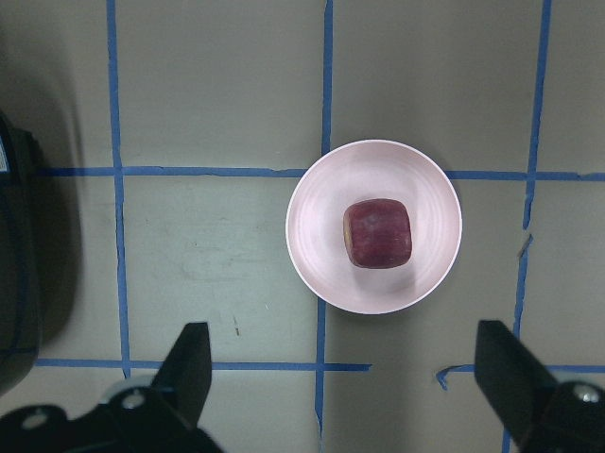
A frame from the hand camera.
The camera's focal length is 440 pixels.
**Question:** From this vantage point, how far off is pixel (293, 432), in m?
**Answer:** Somewhere near 0.554 m.

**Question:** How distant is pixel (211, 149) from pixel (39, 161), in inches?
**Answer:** I get 7.7 in.

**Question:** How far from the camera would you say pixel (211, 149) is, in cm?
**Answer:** Depth: 50.3 cm.

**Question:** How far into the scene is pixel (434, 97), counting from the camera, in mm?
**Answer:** Roughly 496 mm from the viewpoint.

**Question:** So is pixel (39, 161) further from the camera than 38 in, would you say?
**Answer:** no

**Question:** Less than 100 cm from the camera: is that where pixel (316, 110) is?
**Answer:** yes

